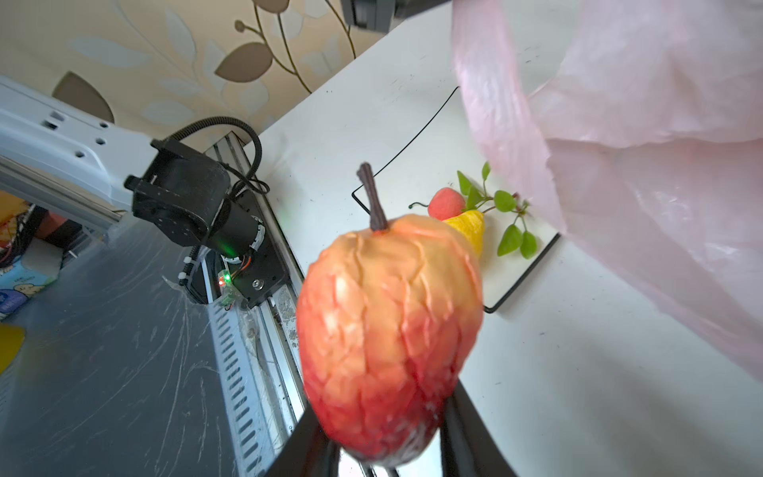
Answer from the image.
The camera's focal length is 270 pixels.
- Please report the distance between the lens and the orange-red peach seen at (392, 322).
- 6.1 cm
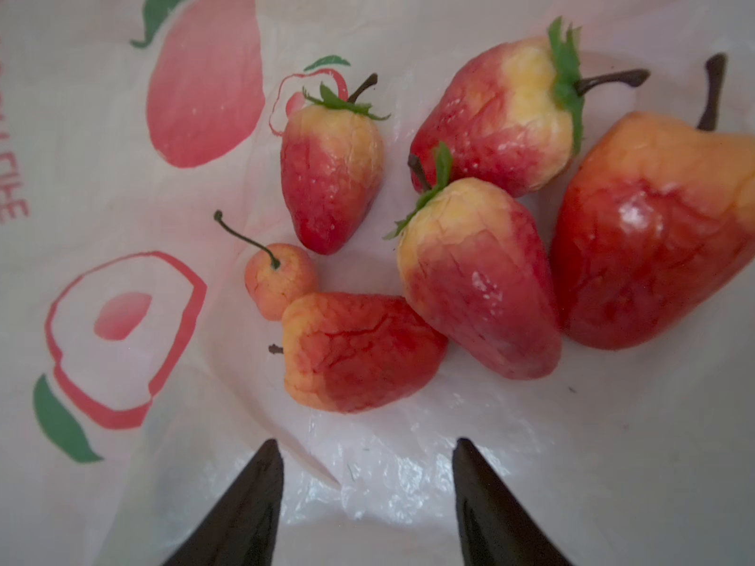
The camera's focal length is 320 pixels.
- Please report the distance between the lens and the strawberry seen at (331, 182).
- 15.3 cm
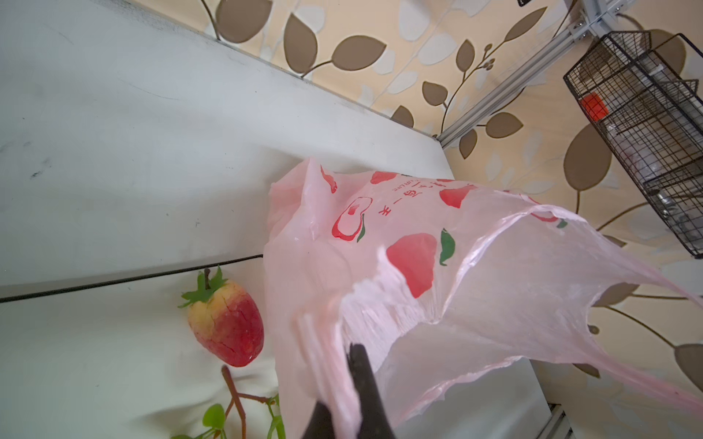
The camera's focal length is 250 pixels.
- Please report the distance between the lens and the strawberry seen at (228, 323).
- 20.5 cm
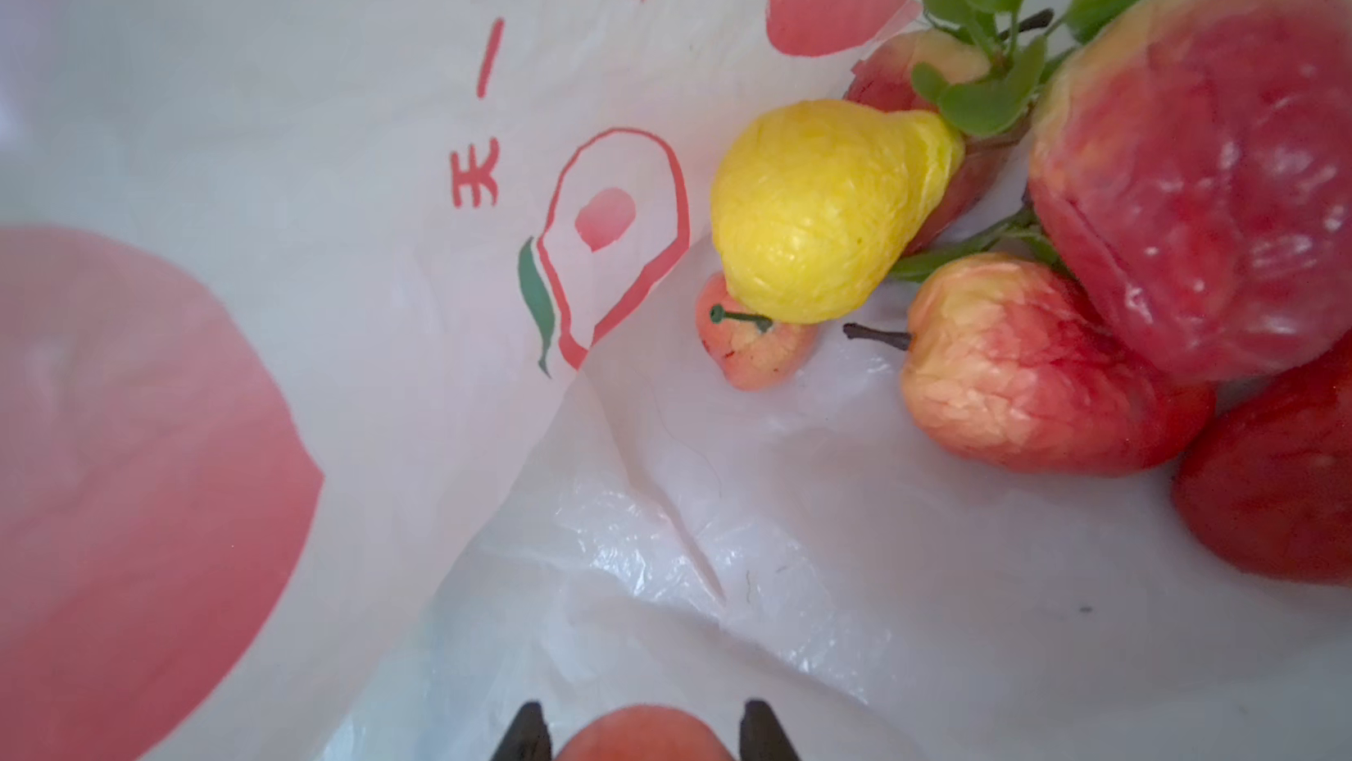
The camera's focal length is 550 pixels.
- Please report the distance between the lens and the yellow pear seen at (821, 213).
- 14.0 cm
